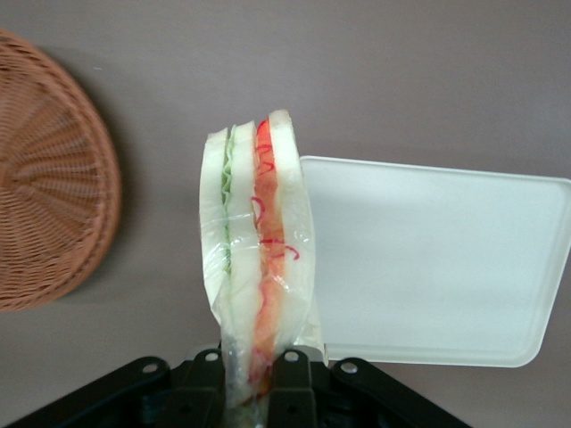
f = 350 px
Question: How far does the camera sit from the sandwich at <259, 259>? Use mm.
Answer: 135 millimeters

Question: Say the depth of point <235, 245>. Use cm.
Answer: 13.9 centimeters

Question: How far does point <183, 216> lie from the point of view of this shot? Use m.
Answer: 0.416 meters

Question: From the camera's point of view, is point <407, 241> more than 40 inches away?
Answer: no

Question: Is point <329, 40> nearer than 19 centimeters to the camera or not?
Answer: no

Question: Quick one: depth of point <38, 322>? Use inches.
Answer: 17.4 inches

